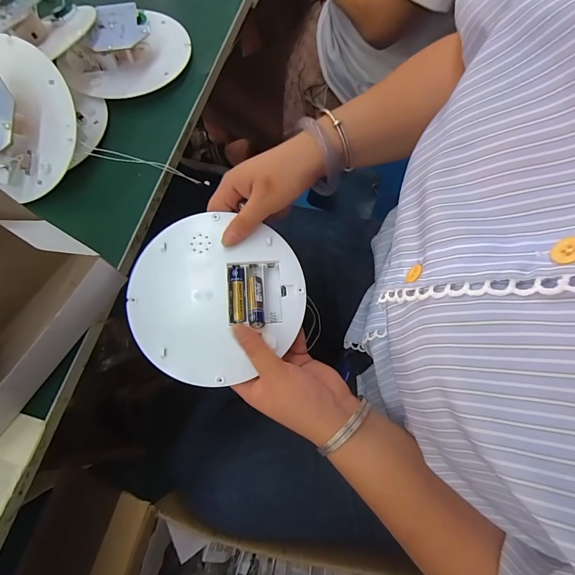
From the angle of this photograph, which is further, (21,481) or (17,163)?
(17,163)

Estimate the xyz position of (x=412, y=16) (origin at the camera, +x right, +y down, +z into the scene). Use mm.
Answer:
(155, -337, 411)

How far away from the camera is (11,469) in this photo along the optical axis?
0.26 meters

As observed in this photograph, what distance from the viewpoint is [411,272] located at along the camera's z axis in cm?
20.0

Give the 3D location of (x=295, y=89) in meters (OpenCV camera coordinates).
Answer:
(0.015, -0.378, 0.632)

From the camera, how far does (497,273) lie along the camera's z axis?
0.15 m

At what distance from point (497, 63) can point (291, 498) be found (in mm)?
425

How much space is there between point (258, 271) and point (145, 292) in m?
0.10

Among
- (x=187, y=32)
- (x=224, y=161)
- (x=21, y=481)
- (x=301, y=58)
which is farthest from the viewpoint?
(x=224, y=161)

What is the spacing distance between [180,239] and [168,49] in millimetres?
265

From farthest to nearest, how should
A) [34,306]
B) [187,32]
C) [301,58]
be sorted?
[301,58]
[187,32]
[34,306]

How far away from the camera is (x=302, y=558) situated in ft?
1.20

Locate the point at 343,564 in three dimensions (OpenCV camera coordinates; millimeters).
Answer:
(62, 307, 366)

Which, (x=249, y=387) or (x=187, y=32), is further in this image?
(x=187, y=32)

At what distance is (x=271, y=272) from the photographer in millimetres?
310

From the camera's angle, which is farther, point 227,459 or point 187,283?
point 227,459

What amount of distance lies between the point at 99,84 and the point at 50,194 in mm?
140

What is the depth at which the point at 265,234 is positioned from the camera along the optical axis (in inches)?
11.92

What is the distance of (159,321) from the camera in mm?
284

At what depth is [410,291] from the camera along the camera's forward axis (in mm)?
195

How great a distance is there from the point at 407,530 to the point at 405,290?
0.17 metres

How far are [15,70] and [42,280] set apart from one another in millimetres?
199

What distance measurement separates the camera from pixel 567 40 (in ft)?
0.58
